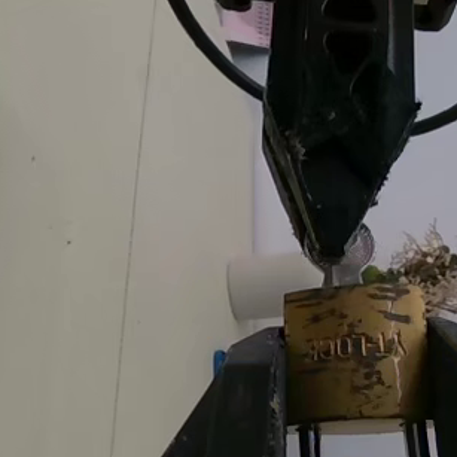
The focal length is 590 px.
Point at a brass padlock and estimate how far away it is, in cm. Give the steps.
Location: (356, 344)
Edge pixels: (288, 358), (424, 358)
Apparent span = 424 - 288 = 136 px
Physical span ≈ 2.2 cm
Depth = focal length * physical span / apparent span = 590 * 2.2 / 136 = 9.5 cm
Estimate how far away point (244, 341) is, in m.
0.10
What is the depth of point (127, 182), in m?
0.38
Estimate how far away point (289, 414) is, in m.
0.09
